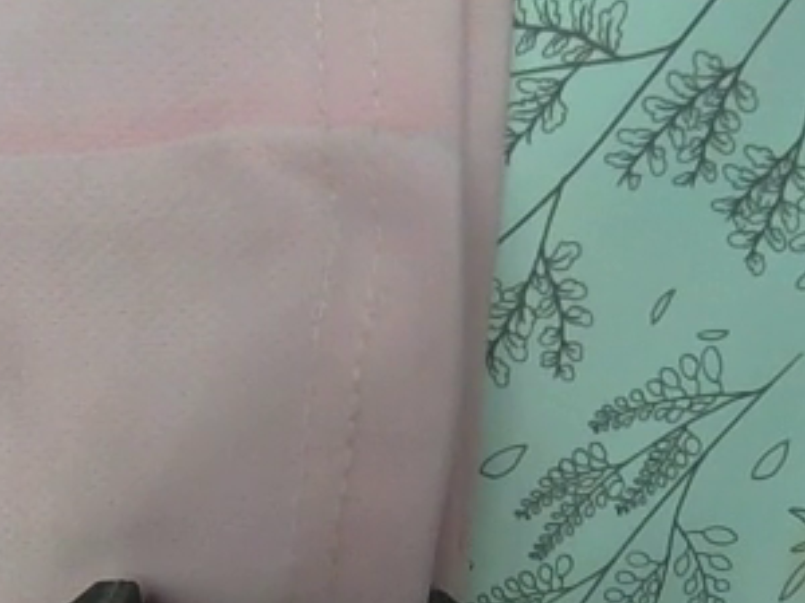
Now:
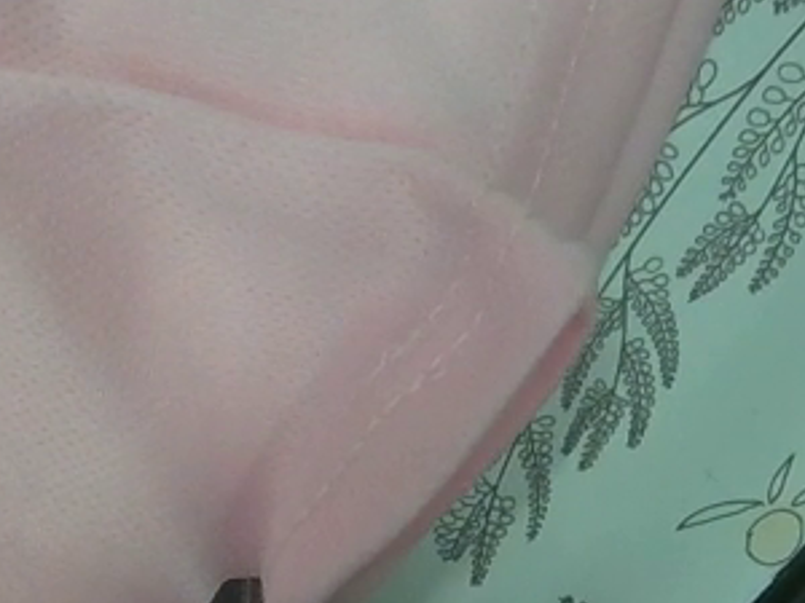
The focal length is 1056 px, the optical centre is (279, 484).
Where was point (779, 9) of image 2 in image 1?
[620, 511]
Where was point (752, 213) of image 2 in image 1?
out of view
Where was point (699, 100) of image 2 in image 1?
[559, 586]
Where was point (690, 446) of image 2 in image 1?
out of view
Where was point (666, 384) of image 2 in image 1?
out of view
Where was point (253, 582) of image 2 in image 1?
moved
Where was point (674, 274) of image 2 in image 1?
out of view
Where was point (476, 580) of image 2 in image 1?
out of view
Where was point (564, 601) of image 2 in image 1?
out of view
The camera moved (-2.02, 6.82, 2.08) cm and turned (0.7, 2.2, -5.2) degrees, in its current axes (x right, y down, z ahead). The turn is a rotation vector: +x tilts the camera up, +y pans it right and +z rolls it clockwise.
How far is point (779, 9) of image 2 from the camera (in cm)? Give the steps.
In image 1: (620, 511)
Lens distortion: small
With the camera's turn undone = (620, 511) rotated by (-0.7, -2.2, 5.2) degrees = (572, 552)
Parallax in y = 552 - 9 = 543 px
Pixels from centre = 552 - 484 = 68 px
Depth = (focal length × move down - pixels from centre × move ahead) / parallax = (1056 × 6.82 - 68 × 2.08) / 543 = (7201.92 - 141.44) / 543 = 7060.48 / 543 = 13.0 cm
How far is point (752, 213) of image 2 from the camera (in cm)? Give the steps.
In image 1: out of view, so can't triangulate
Depth ≈ 13.6 cm
